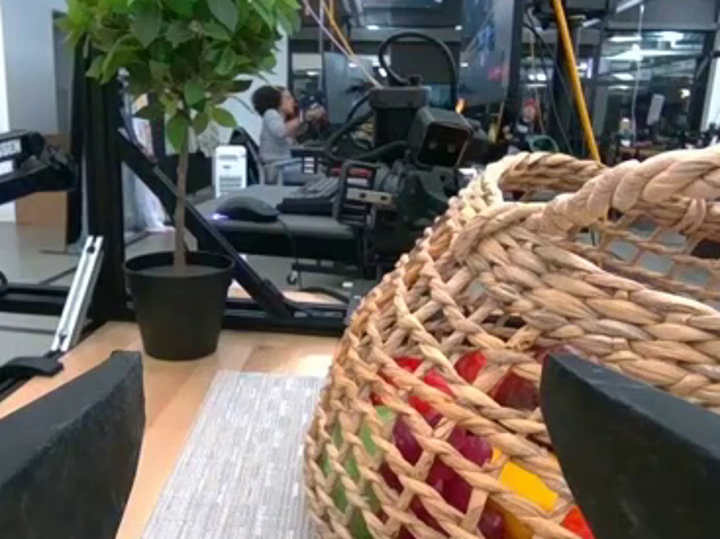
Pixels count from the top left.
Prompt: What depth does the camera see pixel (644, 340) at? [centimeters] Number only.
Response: 23.2

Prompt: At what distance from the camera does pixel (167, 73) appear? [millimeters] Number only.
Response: 583

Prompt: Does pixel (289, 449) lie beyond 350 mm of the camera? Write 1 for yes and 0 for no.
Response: 1

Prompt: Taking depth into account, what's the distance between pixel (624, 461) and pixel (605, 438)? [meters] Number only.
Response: 0.005

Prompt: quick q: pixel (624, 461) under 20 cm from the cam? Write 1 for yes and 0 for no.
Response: 1

